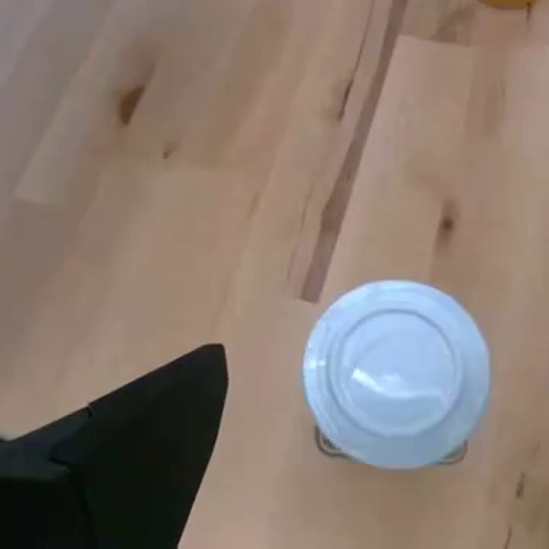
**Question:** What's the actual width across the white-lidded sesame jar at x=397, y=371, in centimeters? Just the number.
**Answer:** 4.4

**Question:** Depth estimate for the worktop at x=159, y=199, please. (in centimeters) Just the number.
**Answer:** 25.6

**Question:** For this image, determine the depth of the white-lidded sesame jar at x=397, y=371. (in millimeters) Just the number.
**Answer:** 116

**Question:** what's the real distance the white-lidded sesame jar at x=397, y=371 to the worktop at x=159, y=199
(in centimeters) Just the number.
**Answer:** 18.8

